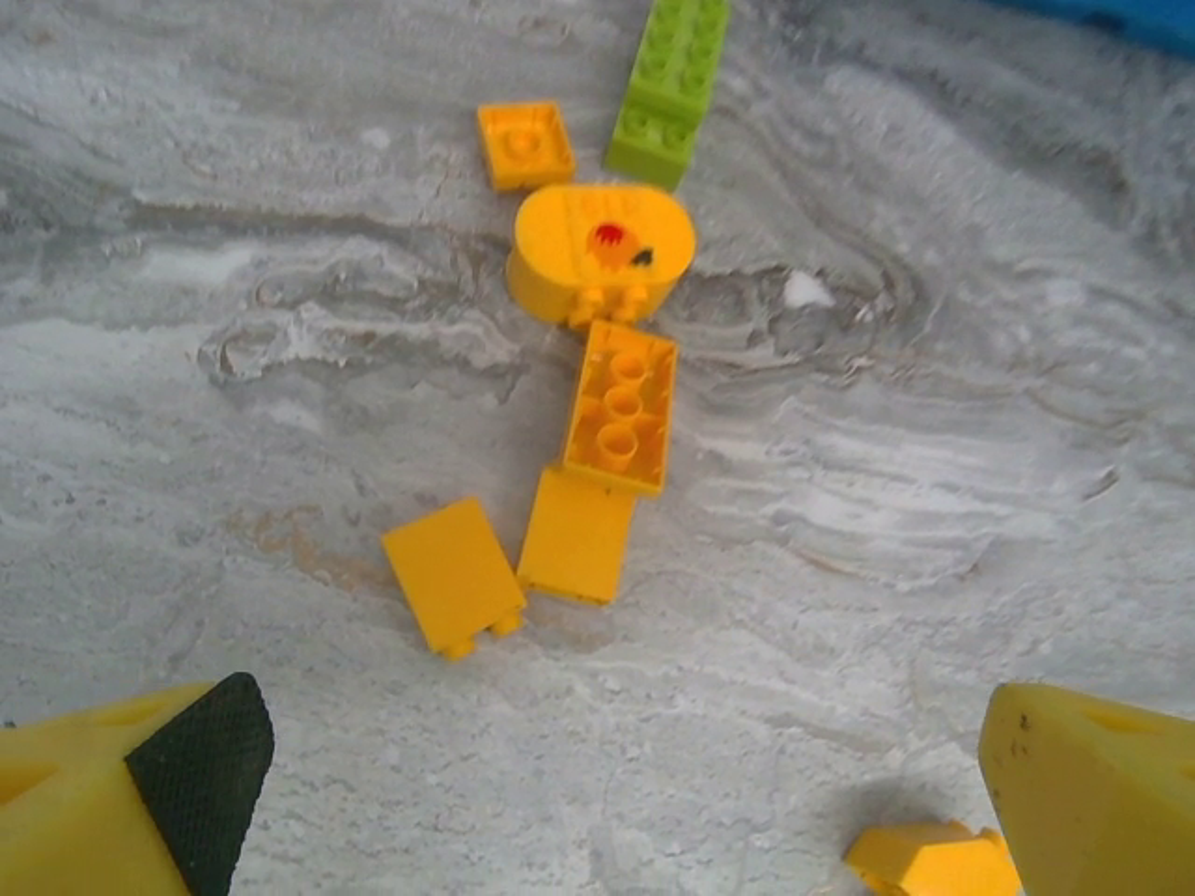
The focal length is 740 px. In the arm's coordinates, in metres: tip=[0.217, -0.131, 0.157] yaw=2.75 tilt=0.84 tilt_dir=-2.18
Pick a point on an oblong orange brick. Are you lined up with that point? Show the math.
Oblong orange brick: pixel (620, 406)
Going straight down, the gripper lands at: (508, 726)
Offset right in the image ≈ 0.030 m
Offset up in the image ≈ 0.100 m
Image right, in the arm's axes = (cos(yaw), sin(yaw)) = (cos(2.75), sin(2.75)) = (-0.924, 0.382)
Image up, in the arm's axes = (-sin(yaw), cos(yaw)) = (-0.382, -0.924)
Move = offset right · image right + offset up · image up = 0.030 · (-0.924, 0.382) + 0.100 · (-0.382, -0.924) = (-0.066, -0.081) m
Target = tip + move = (0.217, -0.131) + (-0.066, -0.081) = (0.151, -0.212) m
Distance to move = √((-0.066)² + (-0.081)²) = 0.104 m
Lined up (within 0.02 m)? 0.104 ≥ 0.02, so no
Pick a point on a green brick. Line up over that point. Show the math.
Green brick: pixel (669, 84)
Going straight down, the gripper lands at: (508, 726)
Offset right in the image ≈ 0.046 m
Offset up in the image ≈ 0.230 m
Image right, in the arm's axes = (cos(yaw), sin(yaw)) = (cos(2.75), sin(2.75)) = (-0.924, 0.382)
Image up, in the arm's axes = (-sin(yaw), cos(yaw)) = (-0.382, -0.924)
Move = offset right · image right + offset up · image up = 0.046 · (-0.924, 0.382) + 0.230 · (-0.382, -0.924) = (-0.130, -0.195) m
Target = tip + move = (0.217, -0.131) + (-0.130, -0.195) = (0.087, -0.326) m
Distance to move = √((-0.130)² + (-0.195)²) = 0.234 m
Lined up before moving (within 0.02 m)? 0.234 ≥ 0.02, so no
